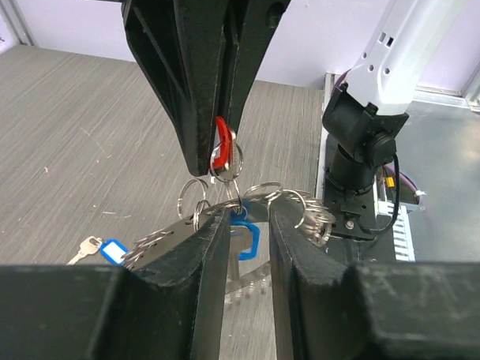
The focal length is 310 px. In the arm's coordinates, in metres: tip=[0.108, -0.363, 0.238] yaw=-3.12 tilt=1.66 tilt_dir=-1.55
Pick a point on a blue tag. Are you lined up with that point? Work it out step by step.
Blue tag: at (113, 249)
Spot straight below the gripper: (247, 239)
Gap right in the picture ≈ -0.160 m
Gap up in the picture ≈ 0.105 m (as if seen from straight overhead; perspective puts the point's pixel below the landing spot)
Picture right, in the arm's axes = (cos(yaw), sin(yaw)) = (cos(-3.12), sin(-3.12)) = (-1.000, -0.022)
Picture up, in the arm's axes = (-sin(yaw), cos(yaw)) = (0.022, -1.000)
Move = gap right × picture right + gap up × picture up = -0.160 × (-1.000, -0.022) + 0.105 × (0.022, -1.000) = (0.162, -0.101) m
Target = tip + move = (0.108, -0.363) + (0.162, -0.101) = (0.270, -0.464) m
Length of the move = √(0.162² + (-0.101)²) = 0.191 m
Lined up (within 0.02 m)? 0.191 ≥ 0.02, so no
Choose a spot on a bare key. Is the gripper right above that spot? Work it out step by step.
Bare key: at (91, 243)
Spot straight below the gripper: (247, 239)
Gap right in the picture ≈ -0.190 m
Gap up in the picture ≈ 0.115 m
Picture right, in the arm's axes = (cos(yaw), sin(yaw)) = (cos(-3.12), sin(-3.12)) = (-1.000, -0.022)
Picture up, in the arm's axes = (-sin(yaw), cos(yaw)) = (0.022, -1.000)
Move = gap right × picture right + gap up × picture up = -0.190 × (-1.000, -0.022) + 0.115 × (0.022, -1.000) = (0.193, -0.111) m
Target = tip + move = (0.108, -0.363) + (0.193, -0.111) = (0.301, -0.474) m
Length of the move = √(0.193² + (-0.111)²) = 0.223 m
Lined up (within 0.02 m)? 0.223 ≥ 0.02, so no
